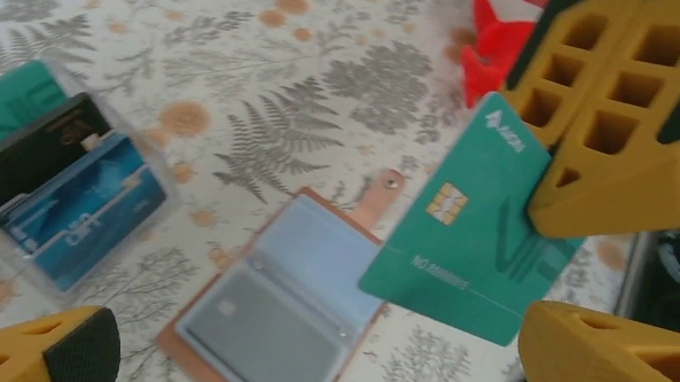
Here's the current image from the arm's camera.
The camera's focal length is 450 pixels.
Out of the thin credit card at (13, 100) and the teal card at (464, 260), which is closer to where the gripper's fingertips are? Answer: teal card
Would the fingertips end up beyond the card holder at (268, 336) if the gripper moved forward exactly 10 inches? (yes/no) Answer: yes
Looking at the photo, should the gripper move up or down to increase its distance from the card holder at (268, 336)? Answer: up
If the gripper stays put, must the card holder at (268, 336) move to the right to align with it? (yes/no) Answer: yes
